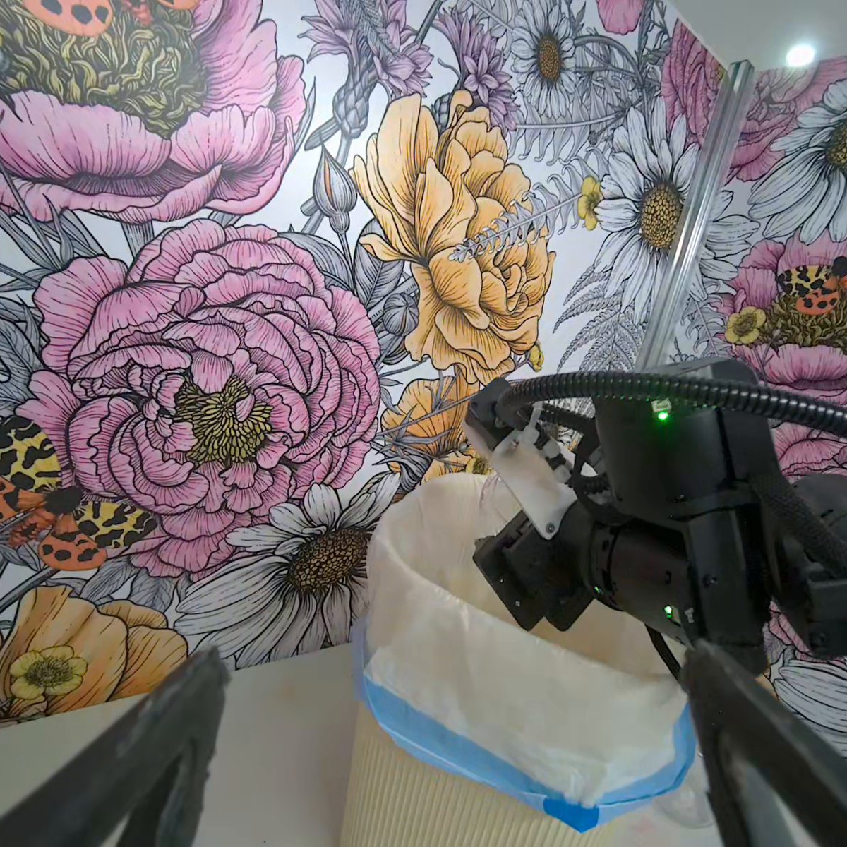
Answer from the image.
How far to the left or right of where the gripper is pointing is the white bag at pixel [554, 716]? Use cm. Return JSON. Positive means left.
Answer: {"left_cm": -5.3}
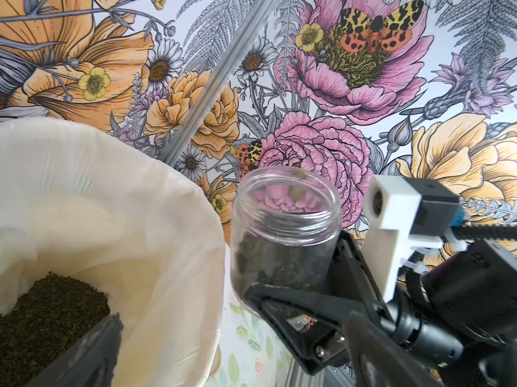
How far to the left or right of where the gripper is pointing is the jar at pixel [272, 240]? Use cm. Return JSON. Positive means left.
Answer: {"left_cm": -2.4}
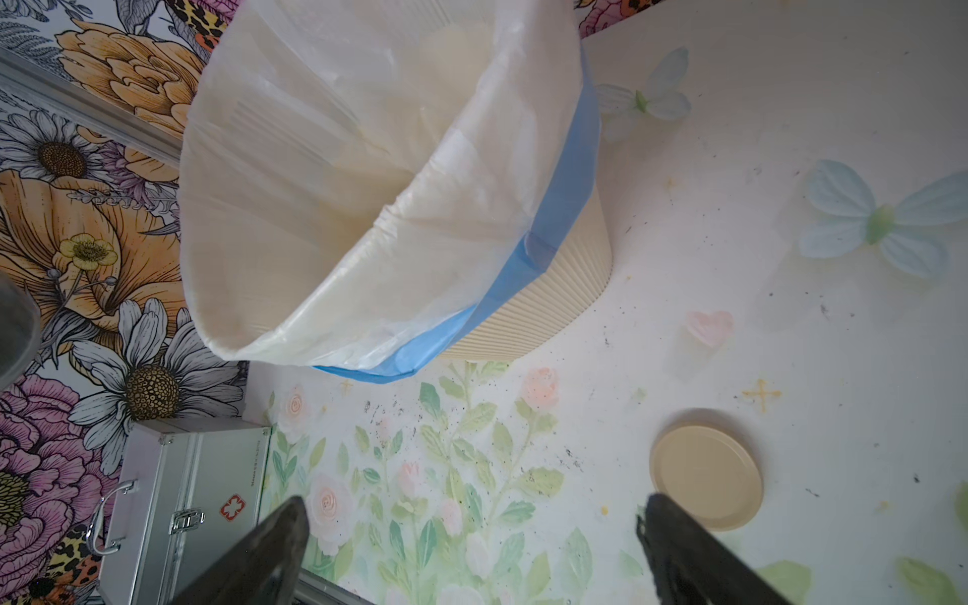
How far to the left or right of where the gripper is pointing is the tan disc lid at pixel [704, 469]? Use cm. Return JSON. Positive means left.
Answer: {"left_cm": -19.9}
